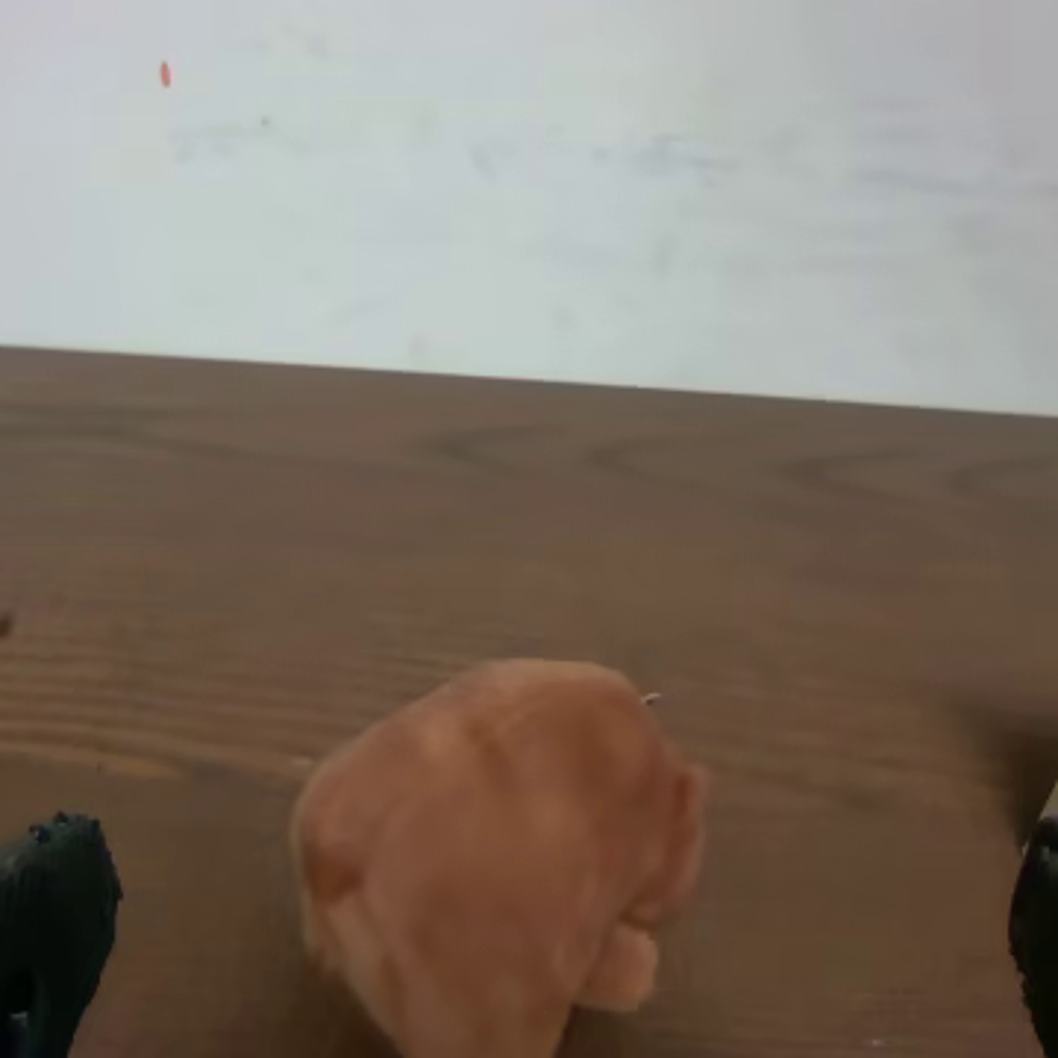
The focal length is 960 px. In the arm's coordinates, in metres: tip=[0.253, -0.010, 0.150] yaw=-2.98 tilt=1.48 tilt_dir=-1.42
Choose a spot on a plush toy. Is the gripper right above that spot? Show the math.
Plush toy: at (495, 827)
Where the gripper would land: below the picture
Offset right in the picture ~ -0.002 m
Offset up in the picture ~ 0.084 m
Picture right, in the arm's axes = (cos(yaw), sin(yaw)) = (cos(-2.98), sin(-2.98)) = (-0.987, -0.161)
Picture up, in the arm's axes = (-sin(yaw), cos(yaw)) = (0.161, -0.987)
Move = offset right * picture right + offset up * picture up = -0.002 * (-0.987, -0.161) + 0.084 * (0.161, -0.987) = (0.015, -0.083) m
Target = tip + move = (0.253, -0.010) + (0.015, -0.083) = (0.268, -0.093) m
Length of the move = sqrt(0.015**2 + (-0.083)**2) = 0.084 m
Lined up (within 0.02 m)? 0.084 >= 0.02, so no
